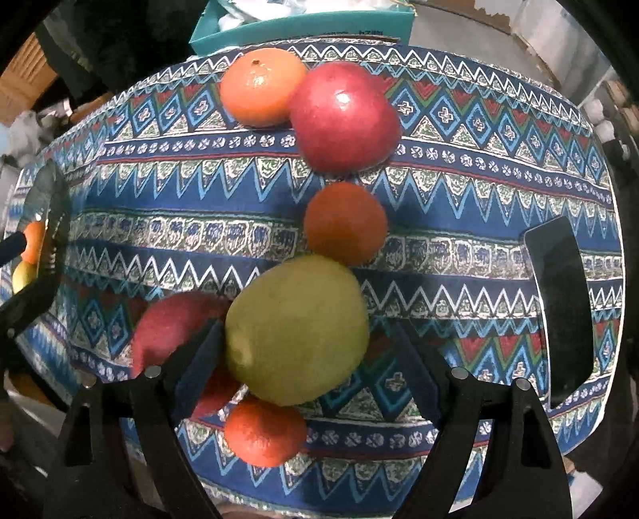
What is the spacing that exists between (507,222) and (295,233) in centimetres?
16.6

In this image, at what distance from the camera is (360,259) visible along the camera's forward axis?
13.0 cm

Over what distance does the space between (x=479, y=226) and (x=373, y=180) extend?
0.09 meters

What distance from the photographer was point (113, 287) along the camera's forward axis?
0.16 meters

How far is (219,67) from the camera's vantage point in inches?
6.92

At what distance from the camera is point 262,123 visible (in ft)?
0.51

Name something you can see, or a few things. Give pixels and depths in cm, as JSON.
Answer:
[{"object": "green pear", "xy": [296, 329], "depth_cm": 9.1}]

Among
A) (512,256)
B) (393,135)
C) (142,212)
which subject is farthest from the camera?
(142,212)

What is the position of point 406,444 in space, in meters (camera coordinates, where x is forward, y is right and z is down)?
(0.117, 0.063, 0.121)

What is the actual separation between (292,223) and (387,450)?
16.7 cm

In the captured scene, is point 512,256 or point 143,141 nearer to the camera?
point 512,256

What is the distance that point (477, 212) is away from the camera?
15.1cm

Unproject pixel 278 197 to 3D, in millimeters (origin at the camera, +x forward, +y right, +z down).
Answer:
(170, -22, -43)

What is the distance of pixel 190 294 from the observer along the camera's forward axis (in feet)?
0.40

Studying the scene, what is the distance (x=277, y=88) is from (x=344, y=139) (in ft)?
0.21

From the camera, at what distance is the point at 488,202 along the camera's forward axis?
150 mm

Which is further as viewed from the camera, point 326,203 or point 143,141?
point 143,141

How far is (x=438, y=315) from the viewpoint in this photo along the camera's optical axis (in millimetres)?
143
